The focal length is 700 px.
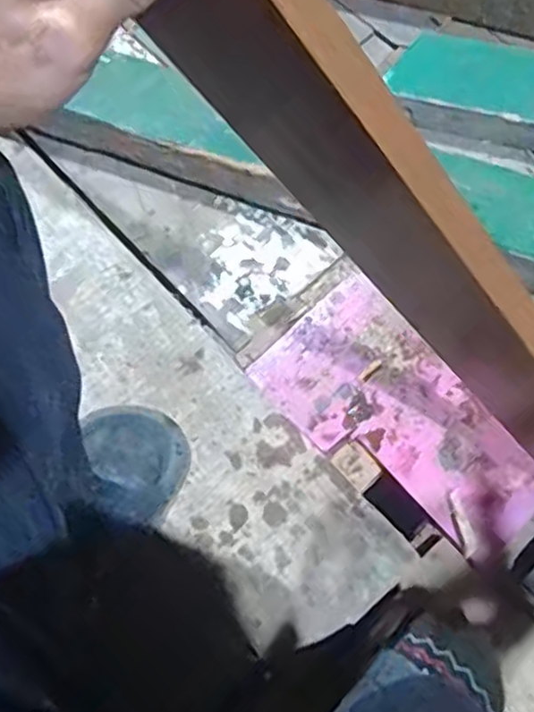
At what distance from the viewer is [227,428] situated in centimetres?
69.2

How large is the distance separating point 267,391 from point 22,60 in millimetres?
488

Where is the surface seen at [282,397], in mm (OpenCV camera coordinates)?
(19, 37, 694)

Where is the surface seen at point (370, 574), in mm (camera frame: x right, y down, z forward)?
(97, 190, 639)

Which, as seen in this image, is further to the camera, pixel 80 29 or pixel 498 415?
pixel 498 415

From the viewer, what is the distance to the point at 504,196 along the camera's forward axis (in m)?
0.65

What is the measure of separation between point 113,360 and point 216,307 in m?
0.12

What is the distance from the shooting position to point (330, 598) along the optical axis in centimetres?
63.6

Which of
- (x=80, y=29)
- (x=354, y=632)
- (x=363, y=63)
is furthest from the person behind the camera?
(x=354, y=632)

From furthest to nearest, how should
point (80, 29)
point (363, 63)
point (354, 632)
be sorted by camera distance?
point (354, 632) → point (363, 63) → point (80, 29)

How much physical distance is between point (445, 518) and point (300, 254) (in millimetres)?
300

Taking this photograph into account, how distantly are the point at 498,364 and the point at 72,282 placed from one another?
0.45 m

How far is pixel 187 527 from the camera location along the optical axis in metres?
0.68

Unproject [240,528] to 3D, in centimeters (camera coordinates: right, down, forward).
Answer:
(-2.0, 15.3, 66.7)

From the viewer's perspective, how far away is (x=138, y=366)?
718mm

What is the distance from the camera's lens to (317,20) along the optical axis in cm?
27.5

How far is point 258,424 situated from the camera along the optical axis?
2.255ft

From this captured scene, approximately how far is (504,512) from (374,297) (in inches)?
9.53

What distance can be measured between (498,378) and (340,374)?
15.5 cm

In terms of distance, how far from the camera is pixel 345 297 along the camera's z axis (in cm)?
71.7

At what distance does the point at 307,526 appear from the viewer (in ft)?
2.15

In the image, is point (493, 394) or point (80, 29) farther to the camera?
point (493, 394)
